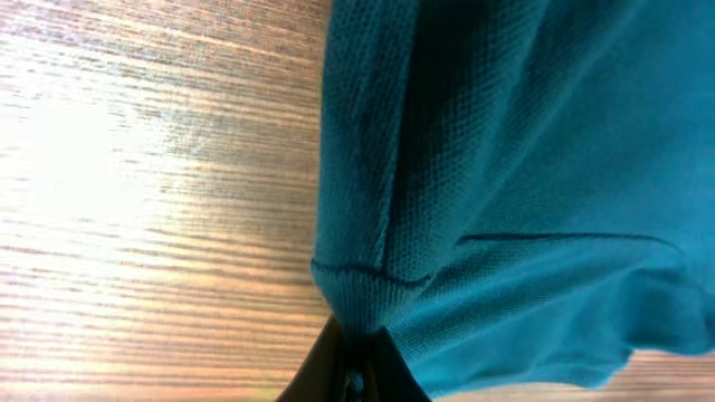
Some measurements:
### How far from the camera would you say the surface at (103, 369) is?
15.4 cm.

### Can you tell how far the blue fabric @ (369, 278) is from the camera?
9.3 cm.

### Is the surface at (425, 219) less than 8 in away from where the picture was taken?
Yes.

